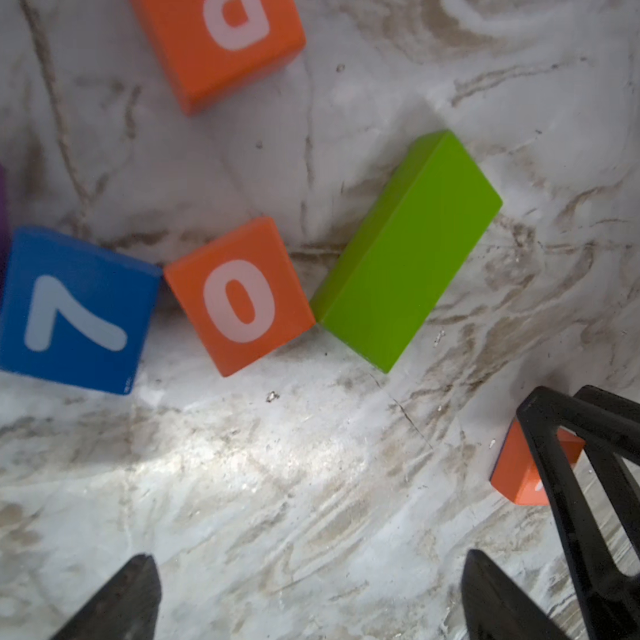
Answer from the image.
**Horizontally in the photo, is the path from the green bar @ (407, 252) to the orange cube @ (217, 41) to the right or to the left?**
left

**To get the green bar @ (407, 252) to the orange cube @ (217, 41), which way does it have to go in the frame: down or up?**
up

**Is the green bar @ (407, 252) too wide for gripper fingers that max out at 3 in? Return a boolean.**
False

